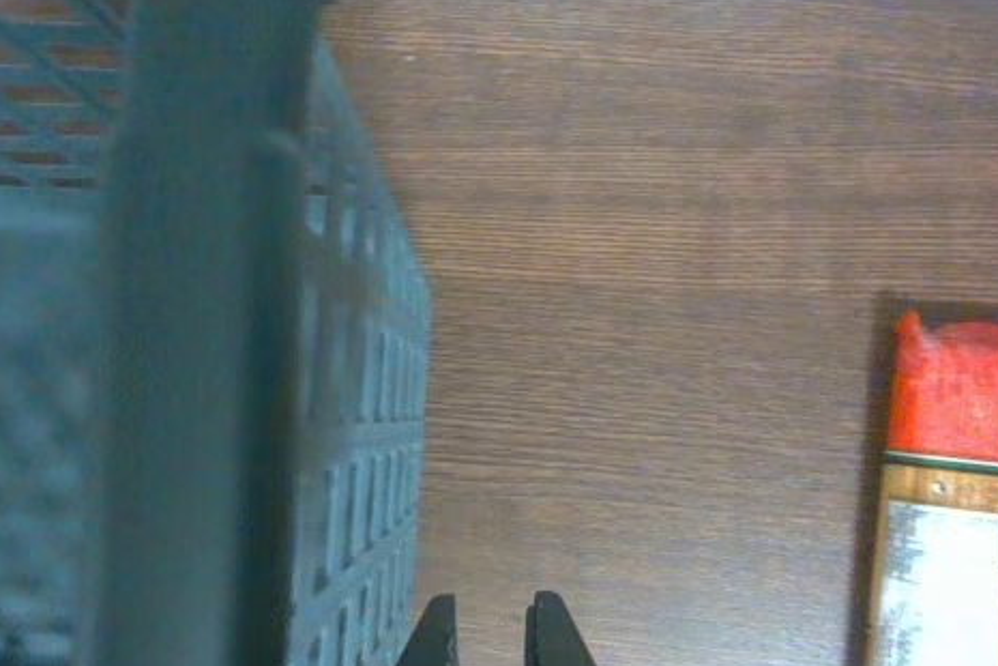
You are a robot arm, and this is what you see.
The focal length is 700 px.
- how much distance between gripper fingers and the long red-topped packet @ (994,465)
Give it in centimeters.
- 27.6 cm
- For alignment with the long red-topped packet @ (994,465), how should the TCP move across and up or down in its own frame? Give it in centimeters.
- 20.0 cm to the right, then 8.0 cm down
